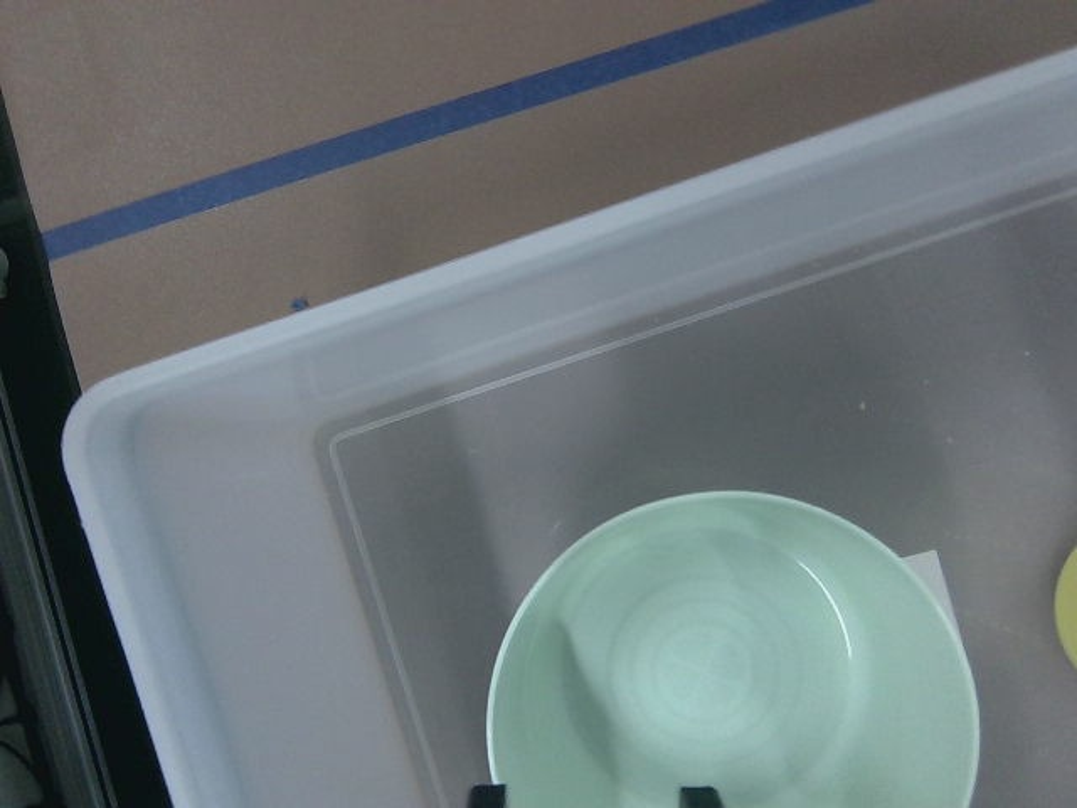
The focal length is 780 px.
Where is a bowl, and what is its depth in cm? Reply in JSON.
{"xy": [731, 640], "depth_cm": 23.7}
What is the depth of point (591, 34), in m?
0.246
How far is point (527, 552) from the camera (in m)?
0.244
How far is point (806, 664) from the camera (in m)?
0.234
